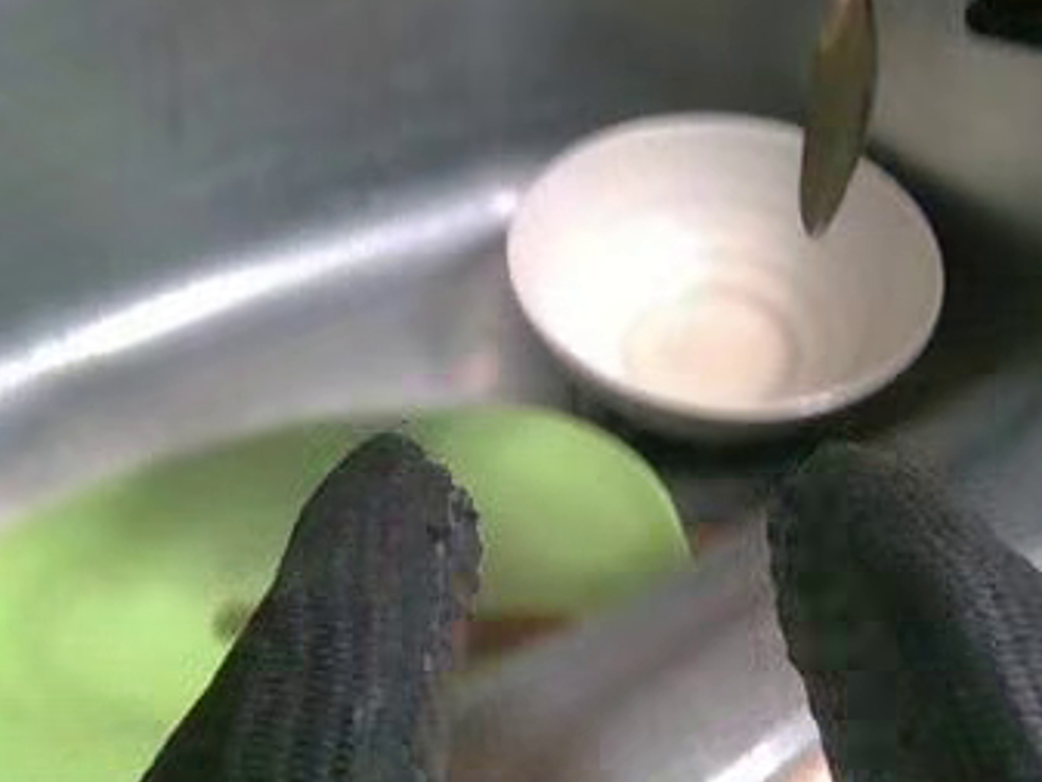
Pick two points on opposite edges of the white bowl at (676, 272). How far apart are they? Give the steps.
Real span ≈ 15.7 cm
Opposite edges: (508, 272), (944, 272)
Span in pixels = 944 - 508 = 436 px
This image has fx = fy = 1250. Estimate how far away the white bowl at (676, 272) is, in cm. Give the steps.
Depth = focal length * real span / span in pixels = 1250 * 15.7 / 436 = 45.0 cm
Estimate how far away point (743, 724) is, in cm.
15.6
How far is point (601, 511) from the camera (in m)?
0.399
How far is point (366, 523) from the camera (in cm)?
8.9
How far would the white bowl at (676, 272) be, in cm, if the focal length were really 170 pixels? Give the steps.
Depth = focal length * real span / span in pixels = 170 * 15.7 / 436 = 6.1 cm
